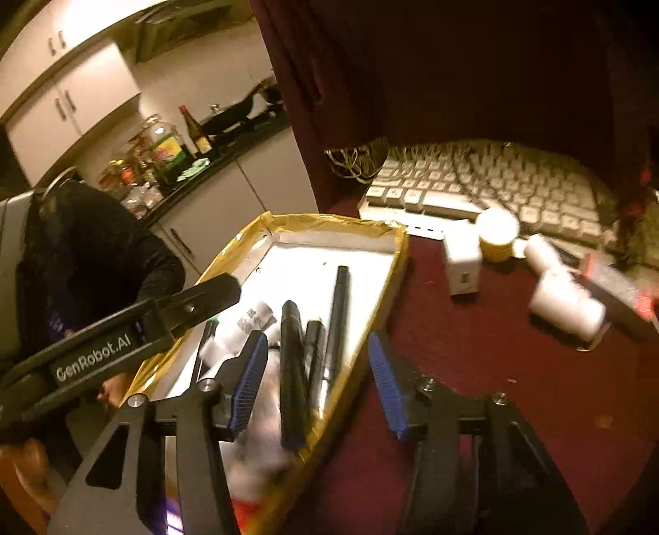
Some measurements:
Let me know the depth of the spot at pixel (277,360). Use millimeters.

180 mm

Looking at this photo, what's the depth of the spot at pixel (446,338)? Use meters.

0.167 m

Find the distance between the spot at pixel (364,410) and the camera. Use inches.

6.1 in

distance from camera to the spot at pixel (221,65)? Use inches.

41.2 in

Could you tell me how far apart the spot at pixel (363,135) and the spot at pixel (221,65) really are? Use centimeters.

141.3 cm

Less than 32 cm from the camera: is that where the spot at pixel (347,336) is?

yes

